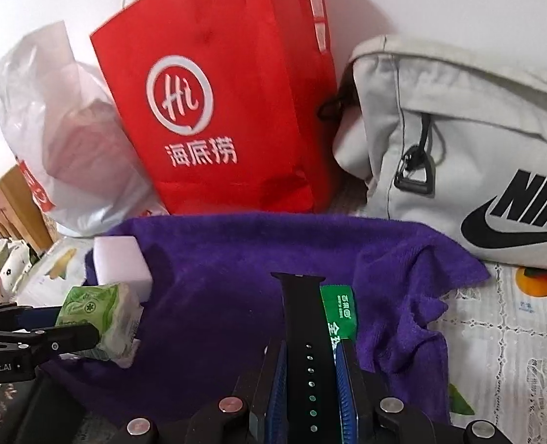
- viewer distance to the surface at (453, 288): 0.206 meters
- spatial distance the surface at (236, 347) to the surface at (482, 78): 0.272 meters
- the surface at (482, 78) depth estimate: 0.161 meters
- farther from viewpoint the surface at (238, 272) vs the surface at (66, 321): the surface at (238, 272)
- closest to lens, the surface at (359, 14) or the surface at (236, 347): the surface at (236, 347)
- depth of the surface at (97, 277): 0.268 meters
